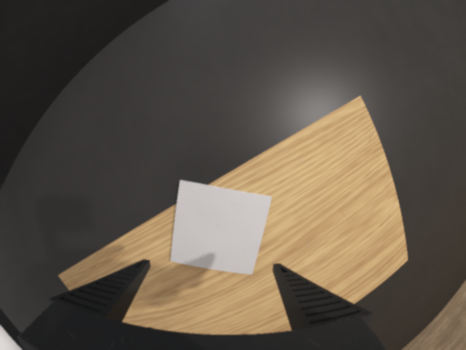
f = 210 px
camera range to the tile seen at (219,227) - 20 centimetres
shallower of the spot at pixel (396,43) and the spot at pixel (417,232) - The spot at pixel (396,43)
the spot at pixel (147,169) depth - 20 centimetres
